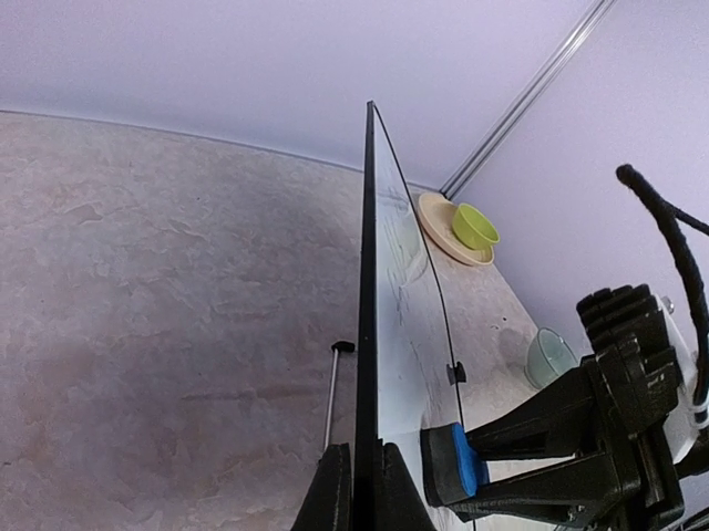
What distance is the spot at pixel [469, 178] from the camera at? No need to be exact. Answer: 39 in
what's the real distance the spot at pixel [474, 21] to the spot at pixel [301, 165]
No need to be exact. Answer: 17 in
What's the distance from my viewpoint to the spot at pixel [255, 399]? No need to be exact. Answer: 13 in
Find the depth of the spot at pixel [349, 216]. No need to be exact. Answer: 25 in
